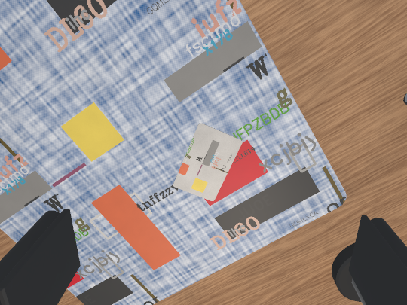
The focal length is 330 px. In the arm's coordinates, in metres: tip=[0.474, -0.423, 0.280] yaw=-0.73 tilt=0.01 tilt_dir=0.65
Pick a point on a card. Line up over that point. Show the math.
Card: at (207, 162)
Spot straight below the gripper: (219, 91)
Error right in the picture ≈ -0.012 m
Error up in the picture ≈ -0.082 m
Picture right, in the arm's axes = (cos(yaw), sin(yaw)) = (cos(-0.73), sin(-0.73)) = (0.745, -0.667)
Picture up, in the arm's axes = (-sin(yaw), cos(yaw)) = (0.667, 0.745)
Move = error right × picture right + error up × picture up = -0.012 × (0.745, -0.667) + (-0.082) × (0.667, 0.745) = (-0.064, -0.053) m
Target = tip + move = (0.474, -0.423) + (-0.064, -0.053) = (0.410, -0.476) m
Distance to move = √((-0.064)² + (-0.053)²) = 0.083 m
Lined up before moving (within 0.02 m)? 0.083 ≥ 0.02, so no
